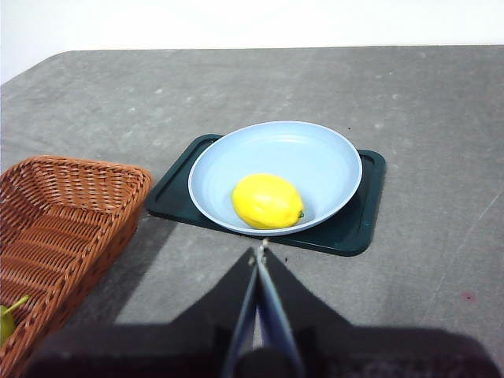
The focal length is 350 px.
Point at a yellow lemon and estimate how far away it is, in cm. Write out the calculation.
Pixel: (268, 201)
Edges: (231, 201), (302, 201)
Apparent size = 302 − 231 = 71 px
Physical size ≈ 7.0 cm
Distance from the camera = focal length × physical size / apparent size = 350 × 7.0 / 71 = 34.5 cm
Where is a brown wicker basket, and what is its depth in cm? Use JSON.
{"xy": [55, 213], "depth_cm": 43.0}
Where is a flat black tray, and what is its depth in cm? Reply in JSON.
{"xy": [358, 216], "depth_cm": 37.0}
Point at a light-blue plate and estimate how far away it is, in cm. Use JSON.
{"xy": [307, 153], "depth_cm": 44.5}
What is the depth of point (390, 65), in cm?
61.8
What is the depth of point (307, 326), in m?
0.08
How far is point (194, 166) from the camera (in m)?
0.42
